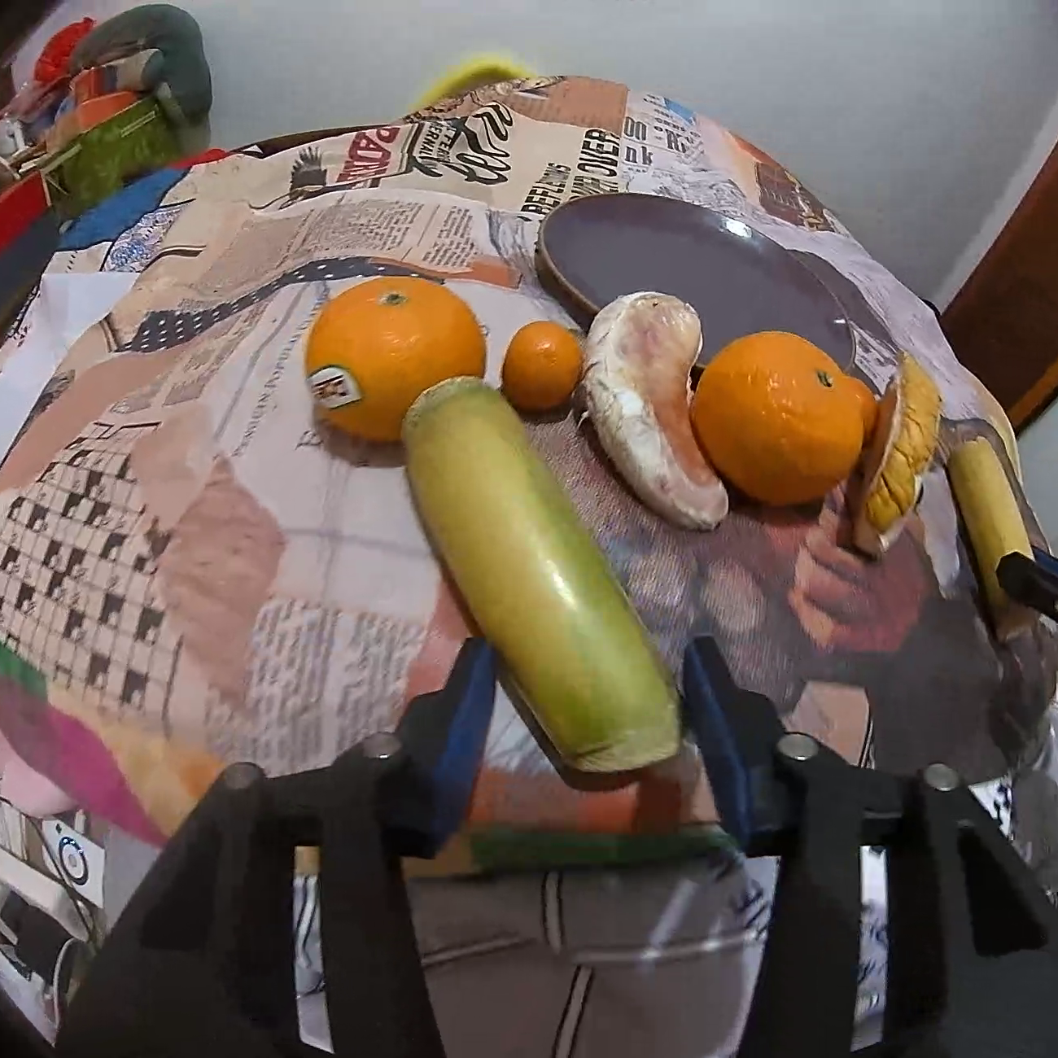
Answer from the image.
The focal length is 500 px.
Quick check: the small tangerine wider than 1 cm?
Yes

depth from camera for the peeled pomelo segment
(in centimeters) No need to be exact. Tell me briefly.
Seen from the camera, the peeled pomelo segment lies at a depth of 17 cm.

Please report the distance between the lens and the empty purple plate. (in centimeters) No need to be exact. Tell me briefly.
In camera coordinates, the empty purple plate has a depth of 28 cm.

